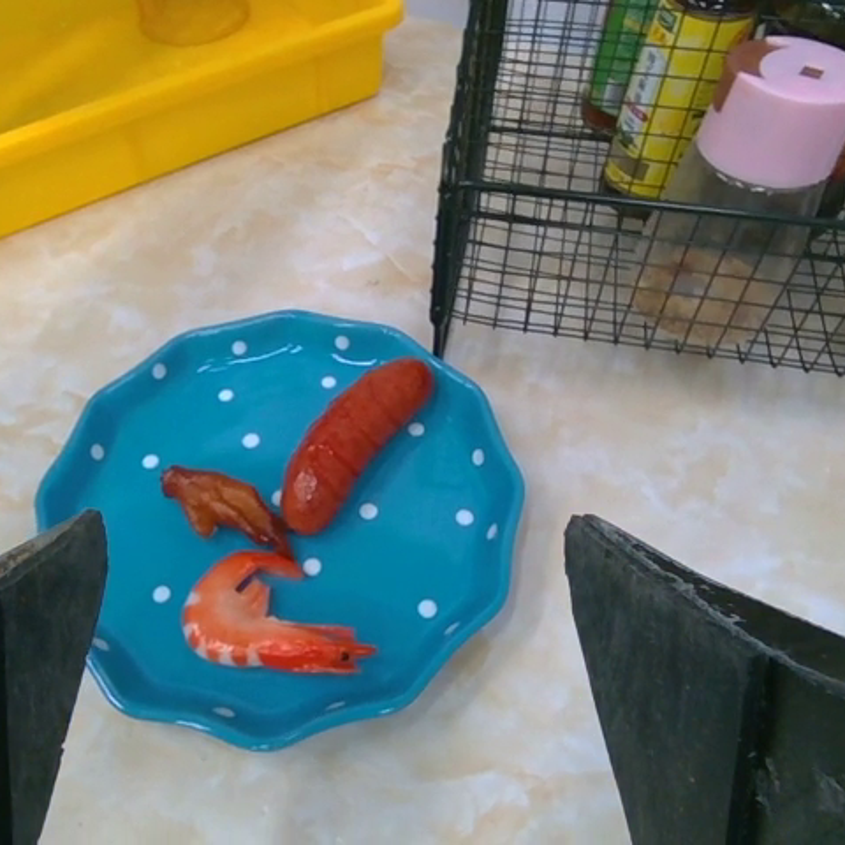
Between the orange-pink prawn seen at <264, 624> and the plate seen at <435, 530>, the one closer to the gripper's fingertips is the orange-pink prawn.
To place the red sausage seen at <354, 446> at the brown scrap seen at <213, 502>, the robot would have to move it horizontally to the left in the image.
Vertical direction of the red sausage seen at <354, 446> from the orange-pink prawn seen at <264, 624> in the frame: up
